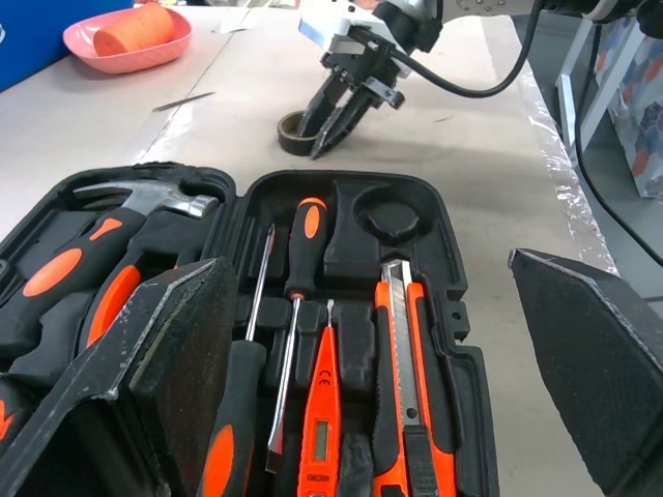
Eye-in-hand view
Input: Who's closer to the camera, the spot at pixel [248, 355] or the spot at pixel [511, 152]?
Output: spot at pixel [248, 355]
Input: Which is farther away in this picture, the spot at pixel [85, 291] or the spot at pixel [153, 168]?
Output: spot at pixel [153, 168]
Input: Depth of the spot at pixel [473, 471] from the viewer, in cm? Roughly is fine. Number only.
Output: 17
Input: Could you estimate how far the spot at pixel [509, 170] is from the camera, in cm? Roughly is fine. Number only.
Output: 34
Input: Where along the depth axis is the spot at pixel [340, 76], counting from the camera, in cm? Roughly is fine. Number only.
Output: 32
